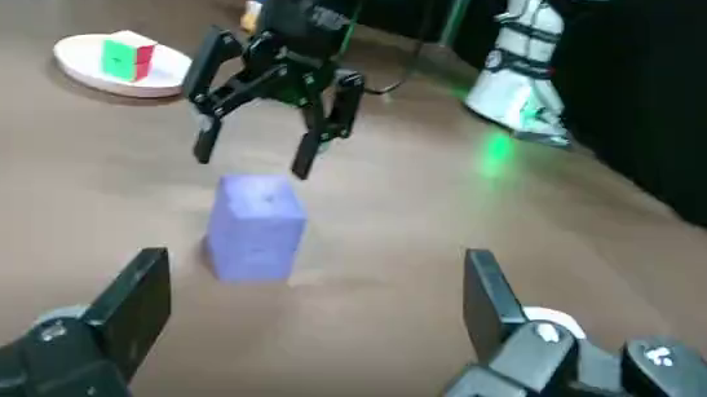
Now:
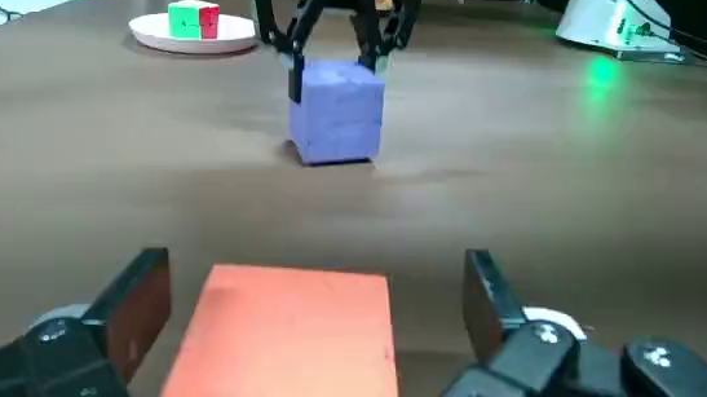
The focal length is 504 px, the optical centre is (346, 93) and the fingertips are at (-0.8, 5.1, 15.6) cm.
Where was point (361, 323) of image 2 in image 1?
out of view
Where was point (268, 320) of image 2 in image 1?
out of view
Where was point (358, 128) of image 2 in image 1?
[275, 255]
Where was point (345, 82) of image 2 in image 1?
[269, 213]
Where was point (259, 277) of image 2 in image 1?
out of view
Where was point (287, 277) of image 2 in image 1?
out of view
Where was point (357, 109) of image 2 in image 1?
[276, 238]
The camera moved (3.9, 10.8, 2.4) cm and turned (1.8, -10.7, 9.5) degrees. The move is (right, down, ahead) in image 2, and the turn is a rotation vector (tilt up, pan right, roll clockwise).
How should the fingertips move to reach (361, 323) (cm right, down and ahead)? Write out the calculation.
Match in image 1: out of view, so can't triangulate
Estimated depth ≈ 15.1 cm
Right of the camera = (x - centre x) × depth / focal length = (361 - 346) × 15.1 / 504 = 0.4 cm
Down from the camera = (y - centre y) × depth / focal length = (323 - 93) × 15.1 / 504 = 6.9 cm
From the fingertips = (right, down, depth) - fingertips = (0.4, 6.9, 15.1) - (-0.8, 5.1, 15.6) = (1.2, 1.8, -0.5) cm
Would the fingertips close on that exact spot? no
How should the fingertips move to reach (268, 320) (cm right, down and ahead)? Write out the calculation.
Match in image 1: out of view, so can't triangulate
Estimated depth ≈ 15.0 cm
Right of the camera = (x - centre x) × depth / focal length = (268 - 346) × 15.0 / 504 = -2.3 cm
Down from the camera = (y - centre y) × depth / focal length = (320 - 93) × 15.0 / 504 = 6.8 cm
From the fingertips = (right, down, depth) - fingertips = (-2.3, 6.8, 15.0) - (-0.8, 5.1, 15.6) = (-1.5, 1.7, -0.6) cm
Would the fingertips close on that exact spot? maybe
